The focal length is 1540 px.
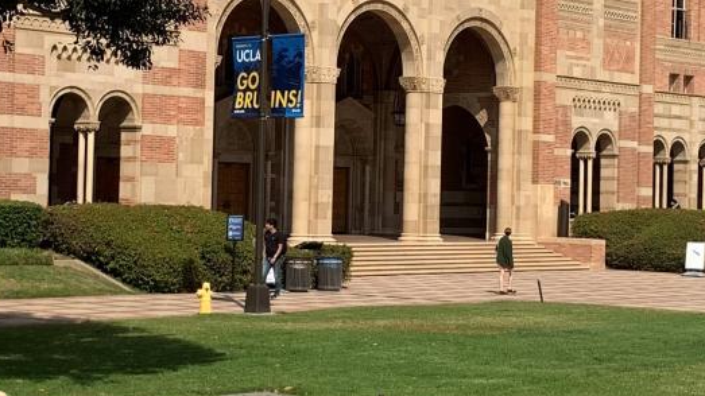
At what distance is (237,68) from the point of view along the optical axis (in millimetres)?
30276

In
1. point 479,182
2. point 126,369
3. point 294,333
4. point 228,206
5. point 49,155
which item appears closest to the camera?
point 126,369

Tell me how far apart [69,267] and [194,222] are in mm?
3058

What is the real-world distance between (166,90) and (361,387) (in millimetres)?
20950

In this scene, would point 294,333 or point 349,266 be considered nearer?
point 294,333

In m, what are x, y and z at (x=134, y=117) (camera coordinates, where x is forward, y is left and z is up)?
(36.64, 5.18, 1.91)

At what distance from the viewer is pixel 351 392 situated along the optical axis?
1672 centimetres

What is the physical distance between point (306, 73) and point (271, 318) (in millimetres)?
15346

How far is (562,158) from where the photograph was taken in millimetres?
47612

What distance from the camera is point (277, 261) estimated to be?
32.3m

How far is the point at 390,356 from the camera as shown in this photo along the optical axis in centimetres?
2053

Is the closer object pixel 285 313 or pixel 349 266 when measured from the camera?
pixel 285 313

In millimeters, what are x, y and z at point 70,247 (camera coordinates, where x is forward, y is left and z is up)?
(32829, 5958, -1034)

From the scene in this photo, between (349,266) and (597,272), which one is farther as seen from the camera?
(597,272)

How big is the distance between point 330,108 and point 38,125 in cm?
894

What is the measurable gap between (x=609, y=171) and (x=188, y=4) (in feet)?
110

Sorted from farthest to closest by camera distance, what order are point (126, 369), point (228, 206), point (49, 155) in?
point (228, 206) → point (49, 155) → point (126, 369)

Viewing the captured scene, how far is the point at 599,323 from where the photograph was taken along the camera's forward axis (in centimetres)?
2689

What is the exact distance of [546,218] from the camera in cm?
4695

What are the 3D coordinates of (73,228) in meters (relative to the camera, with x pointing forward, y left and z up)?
(32.81, 5.90, -0.64)

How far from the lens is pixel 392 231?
4790 cm

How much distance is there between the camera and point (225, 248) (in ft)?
109

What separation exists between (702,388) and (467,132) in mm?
35262
